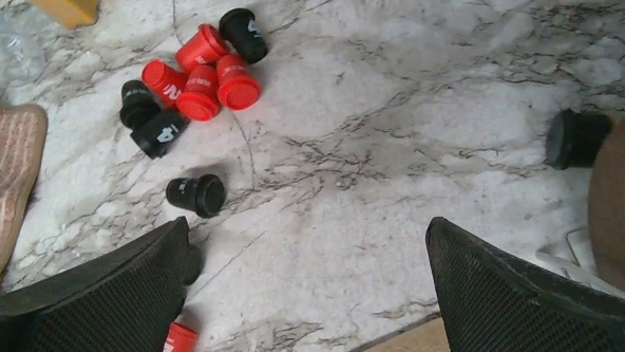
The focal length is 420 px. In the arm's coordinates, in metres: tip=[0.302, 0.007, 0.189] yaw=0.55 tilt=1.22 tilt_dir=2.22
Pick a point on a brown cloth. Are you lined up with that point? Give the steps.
Brown cloth: at (10, 133)
Going straight down, the gripper lands at: (366, 278)
Gap right in the picture ~ -0.367 m
Gap up in the picture ~ 0.153 m
Picture right, in the arm's axes = (cos(yaw), sin(yaw)) = (cos(0.55), sin(0.55)) = (0.853, 0.523)
Picture up, in the arm's axes = (-sin(yaw), cos(yaw)) = (-0.523, 0.853)
Move = gap right * picture right + gap up * picture up = -0.367 * (0.853, 0.523) + 0.153 * (-0.523, 0.853) = (-0.393, -0.061) m
New position = tip + move = (0.302, 0.007) + (-0.393, -0.061) = (-0.091, -0.054) m
Distance to move = sqrt((-0.393)**2 + (-0.061)**2) = 0.398 m
Lined up (within 0.02 m)? 0.398 >= 0.02, so no
